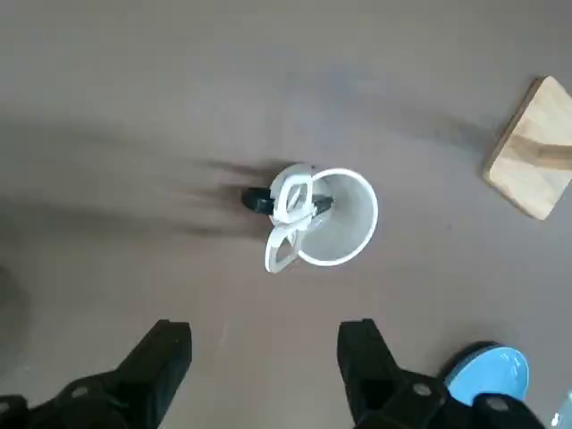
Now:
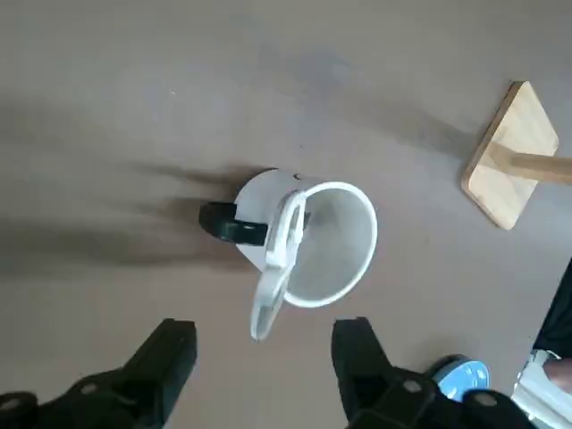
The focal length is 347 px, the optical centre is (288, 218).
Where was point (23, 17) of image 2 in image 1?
[130, 66]
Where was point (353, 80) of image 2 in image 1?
[368, 88]
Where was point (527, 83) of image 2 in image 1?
[550, 78]
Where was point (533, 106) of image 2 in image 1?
[559, 100]
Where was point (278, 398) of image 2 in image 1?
[310, 355]
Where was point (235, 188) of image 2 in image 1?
[271, 177]
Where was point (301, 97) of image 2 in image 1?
[323, 105]
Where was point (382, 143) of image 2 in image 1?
[398, 139]
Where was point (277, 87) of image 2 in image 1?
[302, 98]
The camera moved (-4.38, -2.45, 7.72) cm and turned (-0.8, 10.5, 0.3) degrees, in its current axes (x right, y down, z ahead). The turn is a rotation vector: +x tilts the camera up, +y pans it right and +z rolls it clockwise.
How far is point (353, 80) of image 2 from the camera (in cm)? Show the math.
Match in image 1: (368, 88)
Lens distortion: small
With the camera's turn undone = (368, 88) rotated by (0.8, -10.5, -0.3) degrees = (303, 85)
Disparity in x = 303 - 353 = -50 px
Pixels from centre = 303 - 288 = 15 px
Depth = (focal length * move right - pixels from centre * move ahead) / disparity = (347 * (-4.38) - 15 * 7.72) / (-50) = (-1519.86 - 115.8) / (-50) = -1635.66 / (-50) = 32.7 cm
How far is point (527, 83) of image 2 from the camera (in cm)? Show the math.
Match in image 1: (550, 78)
Lens distortion: small
With the camera's turn undone = (550, 78) rotated by (0.8, -10.5, -0.3) degrees = (462, 87)
Disparity in x = 462 - 527 = -65 px
Pixels from centre = 462 - 288 = 174 px
Depth = (focal length * move right - pixels from centre * move ahead) / disparity = (347 * (-4.38) - 174 * 7.72) / (-65) = (-1519.86 - 1343.28) / (-65) = -2863.14 / (-65) = 44.0 cm
